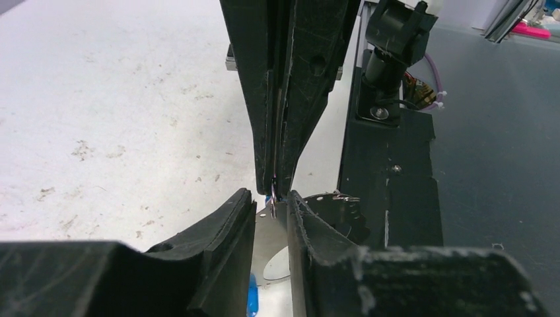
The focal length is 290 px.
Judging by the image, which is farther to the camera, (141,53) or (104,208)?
(141,53)

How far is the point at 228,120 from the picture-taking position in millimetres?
439

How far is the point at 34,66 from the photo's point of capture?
18.92 inches

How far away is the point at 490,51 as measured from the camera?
2.010 feet

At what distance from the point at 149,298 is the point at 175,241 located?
0.04m

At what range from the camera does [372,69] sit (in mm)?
470

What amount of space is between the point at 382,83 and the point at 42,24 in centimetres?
65.4

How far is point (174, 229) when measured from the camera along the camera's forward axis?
333 millimetres

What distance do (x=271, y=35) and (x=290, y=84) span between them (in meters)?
0.02

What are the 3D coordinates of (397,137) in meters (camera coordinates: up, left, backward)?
(0.039, -0.185, -0.443)

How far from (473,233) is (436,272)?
406 mm

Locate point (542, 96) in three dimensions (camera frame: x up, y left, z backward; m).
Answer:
(0.124, -0.498, -0.532)

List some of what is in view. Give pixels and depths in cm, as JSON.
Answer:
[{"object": "silver blade", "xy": [273, 206], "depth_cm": 17.4}]

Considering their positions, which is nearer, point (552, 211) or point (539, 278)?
point (539, 278)

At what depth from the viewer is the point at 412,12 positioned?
0.37m

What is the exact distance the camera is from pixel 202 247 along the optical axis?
7.3cm

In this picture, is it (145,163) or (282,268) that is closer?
(282,268)

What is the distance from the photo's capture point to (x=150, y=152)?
0.39 meters
